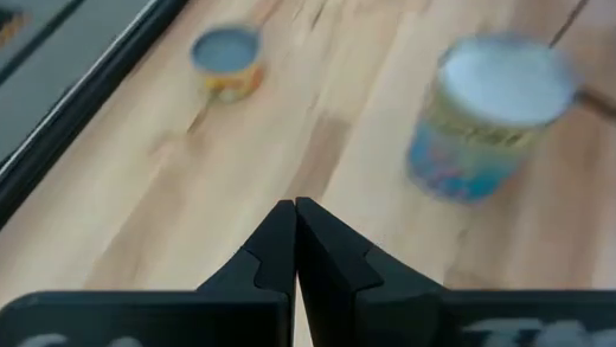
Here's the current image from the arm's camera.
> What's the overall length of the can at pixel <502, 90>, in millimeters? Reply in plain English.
About 113 mm, I think.
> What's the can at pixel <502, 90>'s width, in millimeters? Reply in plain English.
It measures about 64 mm.
